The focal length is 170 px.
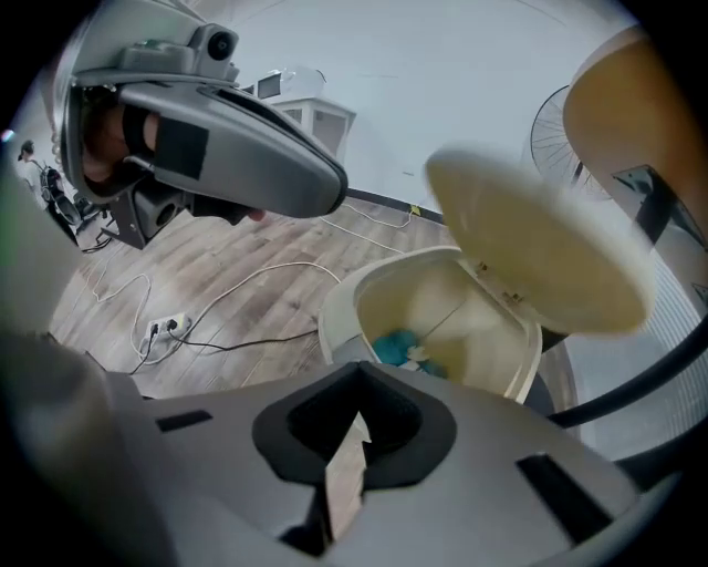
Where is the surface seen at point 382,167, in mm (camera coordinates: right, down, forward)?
(228, -1028, 1333)

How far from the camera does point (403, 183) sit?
1.359 meters

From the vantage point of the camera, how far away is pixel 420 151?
112.9 cm

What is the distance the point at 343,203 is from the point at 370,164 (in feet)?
1.445

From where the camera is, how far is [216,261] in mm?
743

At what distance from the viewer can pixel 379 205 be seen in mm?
1539

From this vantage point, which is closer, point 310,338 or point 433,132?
point 310,338

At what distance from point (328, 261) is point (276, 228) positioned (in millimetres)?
499

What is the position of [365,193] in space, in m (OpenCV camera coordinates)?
(0.085, -0.870, 1.533)

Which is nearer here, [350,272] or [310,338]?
[310,338]

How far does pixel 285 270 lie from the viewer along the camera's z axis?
76.0cm

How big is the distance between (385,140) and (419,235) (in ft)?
2.912

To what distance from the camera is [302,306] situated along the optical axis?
636mm

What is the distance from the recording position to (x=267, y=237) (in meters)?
0.939

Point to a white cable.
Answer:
[256, 270]

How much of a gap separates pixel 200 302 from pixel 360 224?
1.067 meters

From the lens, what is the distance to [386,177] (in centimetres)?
137.9

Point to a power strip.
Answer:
(167,326)

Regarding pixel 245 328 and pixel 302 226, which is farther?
pixel 302 226
